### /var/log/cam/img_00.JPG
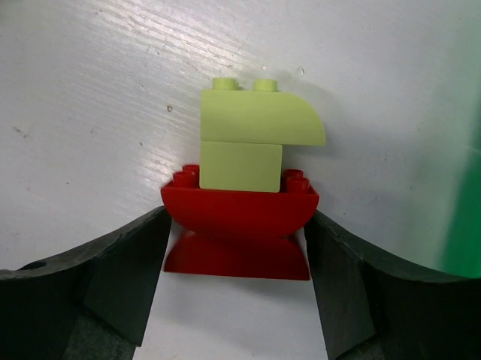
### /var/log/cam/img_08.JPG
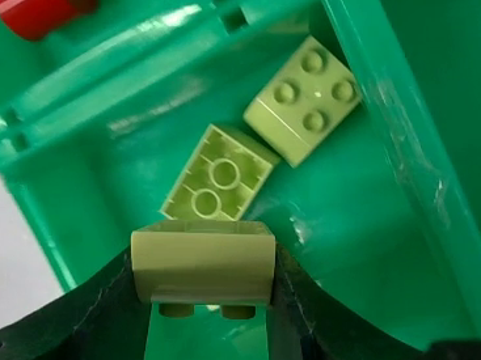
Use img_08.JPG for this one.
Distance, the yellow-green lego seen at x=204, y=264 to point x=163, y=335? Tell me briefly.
They're about 13.1 cm apart.
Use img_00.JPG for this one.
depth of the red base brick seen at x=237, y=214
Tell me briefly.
The depth is 12.0 cm.
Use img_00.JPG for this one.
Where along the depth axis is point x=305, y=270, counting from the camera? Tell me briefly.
I'd say 13.0 cm.
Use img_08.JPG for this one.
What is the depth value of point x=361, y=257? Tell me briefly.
About 23.1 cm.
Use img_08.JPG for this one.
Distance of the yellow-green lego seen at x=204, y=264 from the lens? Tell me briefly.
Maybe 12.7 cm.
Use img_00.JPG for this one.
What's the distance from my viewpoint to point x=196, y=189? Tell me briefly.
That's 11.8 cm.
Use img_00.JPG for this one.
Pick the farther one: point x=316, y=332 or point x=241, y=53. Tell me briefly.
Point x=316, y=332 sits farther back.
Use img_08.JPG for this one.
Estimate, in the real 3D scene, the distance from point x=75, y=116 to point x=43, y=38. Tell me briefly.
Around 8.7 cm, point to point.
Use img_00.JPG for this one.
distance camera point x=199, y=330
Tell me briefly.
I'd say 16.4 cm.
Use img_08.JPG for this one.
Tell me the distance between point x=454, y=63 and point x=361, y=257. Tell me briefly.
Close to 9.0 cm.
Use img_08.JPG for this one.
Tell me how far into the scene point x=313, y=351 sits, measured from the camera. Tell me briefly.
It's about 7.3 cm away.
